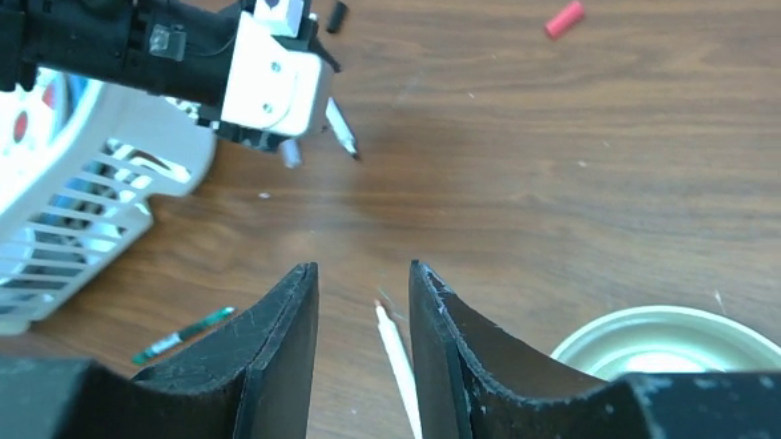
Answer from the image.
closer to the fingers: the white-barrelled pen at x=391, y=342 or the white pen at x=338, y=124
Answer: the white-barrelled pen
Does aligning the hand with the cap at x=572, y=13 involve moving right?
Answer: yes
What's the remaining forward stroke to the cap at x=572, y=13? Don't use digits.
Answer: twelve inches
